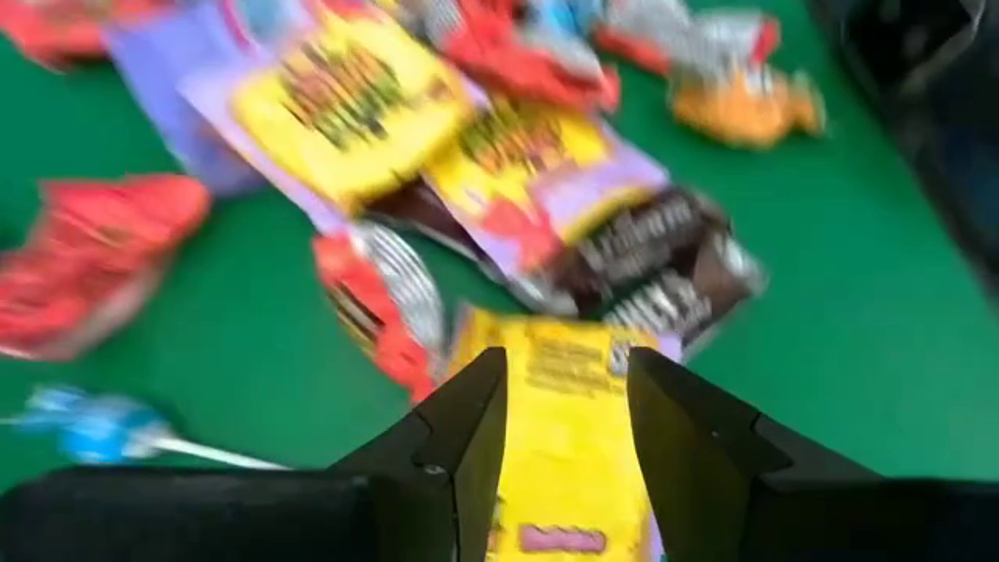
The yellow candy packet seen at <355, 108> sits 0.175 metres from the camera.
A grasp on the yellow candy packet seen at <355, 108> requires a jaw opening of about 0.068 metres.
